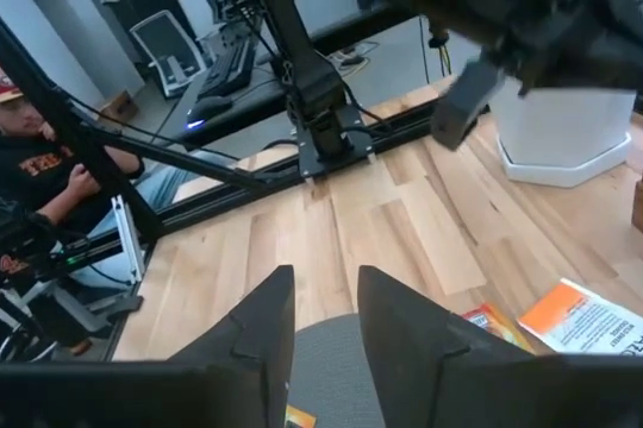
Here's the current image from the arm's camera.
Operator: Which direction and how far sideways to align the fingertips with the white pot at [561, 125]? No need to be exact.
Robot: Right: 26 centimeters.
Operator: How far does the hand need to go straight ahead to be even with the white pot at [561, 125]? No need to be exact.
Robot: 29 centimeters.
